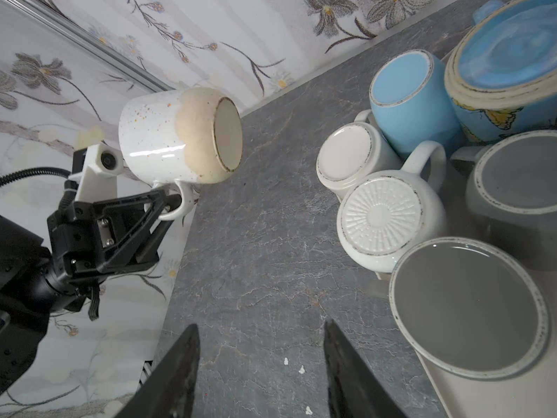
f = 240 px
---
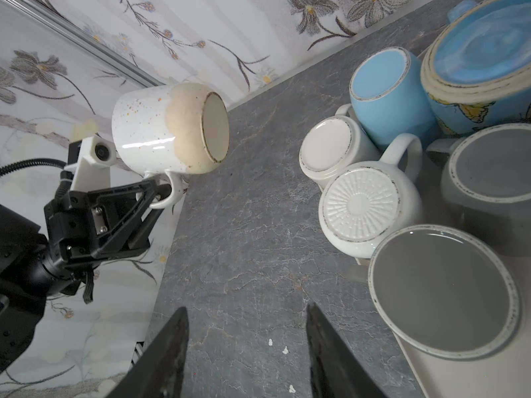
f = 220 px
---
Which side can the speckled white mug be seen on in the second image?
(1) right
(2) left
(2) left
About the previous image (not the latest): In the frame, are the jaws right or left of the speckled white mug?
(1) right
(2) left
(1) right
